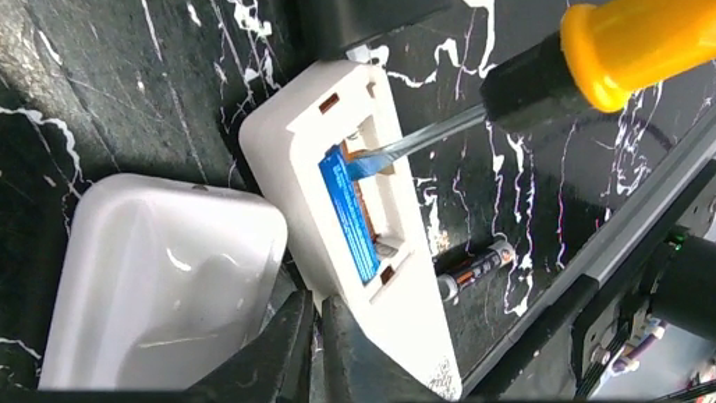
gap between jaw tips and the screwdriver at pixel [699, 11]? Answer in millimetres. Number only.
105

